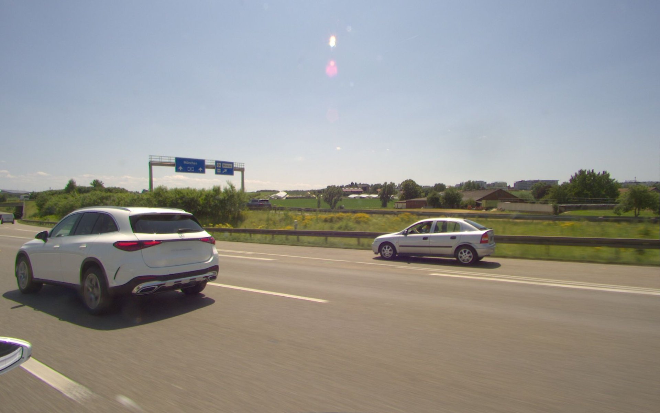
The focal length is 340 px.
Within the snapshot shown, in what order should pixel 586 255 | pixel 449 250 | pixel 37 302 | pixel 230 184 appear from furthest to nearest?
pixel 230 184
pixel 586 255
pixel 449 250
pixel 37 302

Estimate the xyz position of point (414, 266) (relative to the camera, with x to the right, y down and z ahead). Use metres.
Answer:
(2.59, 1.60, 10.46)

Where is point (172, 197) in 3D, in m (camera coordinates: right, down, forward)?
(-16.27, -1.51, 34.86)

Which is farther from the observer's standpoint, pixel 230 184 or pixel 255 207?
pixel 255 207

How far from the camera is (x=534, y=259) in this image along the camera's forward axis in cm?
1188

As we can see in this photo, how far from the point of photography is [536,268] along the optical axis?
10.0 meters

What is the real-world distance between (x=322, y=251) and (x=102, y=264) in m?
10.7

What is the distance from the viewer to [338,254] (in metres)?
13.7

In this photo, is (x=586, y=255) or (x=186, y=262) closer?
(x=186, y=262)

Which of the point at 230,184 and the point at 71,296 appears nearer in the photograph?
the point at 71,296

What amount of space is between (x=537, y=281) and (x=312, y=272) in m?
5.63

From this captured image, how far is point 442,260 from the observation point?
12.0 meters

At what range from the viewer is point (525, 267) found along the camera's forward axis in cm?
1014

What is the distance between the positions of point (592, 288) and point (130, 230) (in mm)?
8947

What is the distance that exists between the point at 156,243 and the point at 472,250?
876cm

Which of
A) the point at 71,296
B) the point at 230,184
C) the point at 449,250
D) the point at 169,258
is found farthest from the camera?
the point at 230,184

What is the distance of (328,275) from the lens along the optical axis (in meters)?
8.65

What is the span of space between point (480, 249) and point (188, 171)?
58.4 meters

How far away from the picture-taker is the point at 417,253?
11.1m

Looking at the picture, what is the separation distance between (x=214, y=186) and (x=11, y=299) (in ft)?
91.1

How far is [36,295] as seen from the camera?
650 cm

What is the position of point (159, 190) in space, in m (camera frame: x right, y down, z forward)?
(-18.91, -2.42, 37.34)

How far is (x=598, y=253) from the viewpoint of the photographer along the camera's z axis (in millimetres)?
12811
